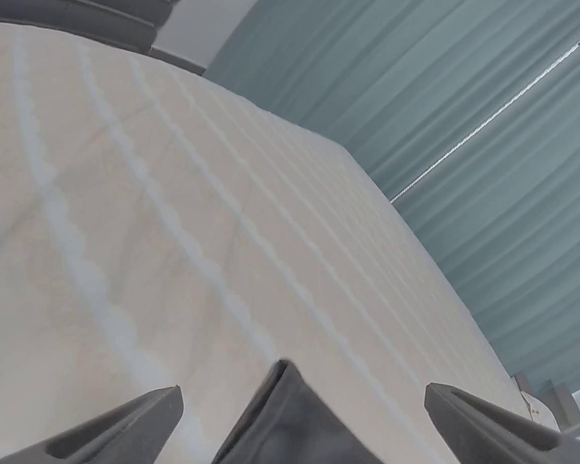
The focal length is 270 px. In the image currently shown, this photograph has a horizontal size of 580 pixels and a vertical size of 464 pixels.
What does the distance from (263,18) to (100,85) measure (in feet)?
6.223

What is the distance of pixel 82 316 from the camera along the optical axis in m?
0.106

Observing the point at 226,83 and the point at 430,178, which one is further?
the point at 226,83

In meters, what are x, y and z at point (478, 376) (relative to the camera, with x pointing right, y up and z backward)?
(0.472, -0.351, -0.509)

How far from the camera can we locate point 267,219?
28.9 centimetres

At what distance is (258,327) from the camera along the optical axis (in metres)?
0.181

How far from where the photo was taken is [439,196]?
48.51 inches

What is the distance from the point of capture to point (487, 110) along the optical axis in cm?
106.2

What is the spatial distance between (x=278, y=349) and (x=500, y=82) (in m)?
1.572

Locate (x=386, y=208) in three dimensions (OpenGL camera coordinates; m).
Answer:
(0.344, 0.090, -0.924)

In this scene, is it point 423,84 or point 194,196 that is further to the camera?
point 423,84

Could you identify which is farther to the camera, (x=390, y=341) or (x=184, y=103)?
(x=184, y=103)

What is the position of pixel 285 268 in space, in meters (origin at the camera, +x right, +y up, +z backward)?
(-0.005, -0.035, -0.250)

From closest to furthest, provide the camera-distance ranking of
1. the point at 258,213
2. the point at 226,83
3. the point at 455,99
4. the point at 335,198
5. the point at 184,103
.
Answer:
the point at 258,213
the point at 184,103
the point at 335,198
the point at 455,99
the point at 226,83

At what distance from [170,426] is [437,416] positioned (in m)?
0.097

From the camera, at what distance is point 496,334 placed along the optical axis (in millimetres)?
1166

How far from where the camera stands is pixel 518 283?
1091mm

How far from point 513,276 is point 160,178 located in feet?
5.153

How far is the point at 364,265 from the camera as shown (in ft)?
1.317

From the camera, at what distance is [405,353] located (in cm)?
31.0

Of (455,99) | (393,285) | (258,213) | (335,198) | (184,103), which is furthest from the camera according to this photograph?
(455,99)

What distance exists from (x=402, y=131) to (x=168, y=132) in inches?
51.29

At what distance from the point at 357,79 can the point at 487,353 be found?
146.2cm
